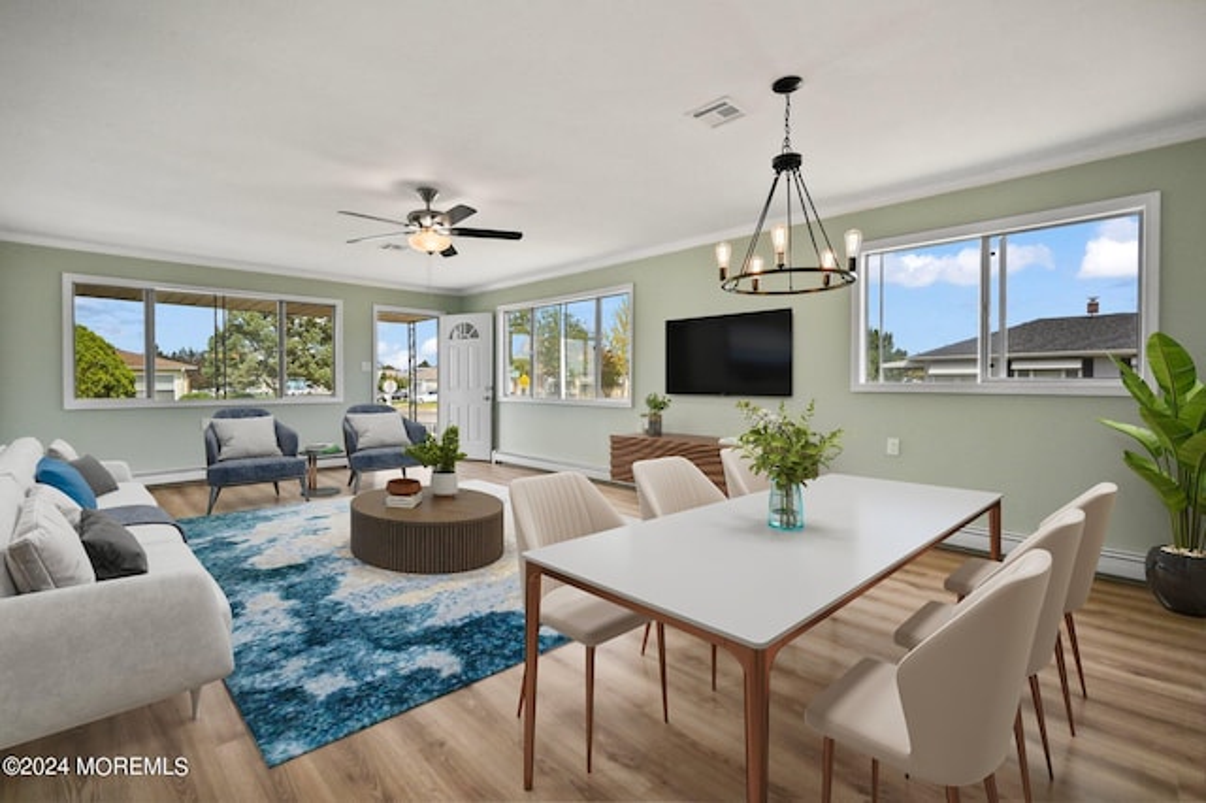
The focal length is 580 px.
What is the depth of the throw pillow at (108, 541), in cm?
204.3
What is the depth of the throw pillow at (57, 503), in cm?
244.9
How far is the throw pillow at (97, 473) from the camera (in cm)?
381.6
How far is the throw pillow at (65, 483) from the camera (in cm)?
306.8
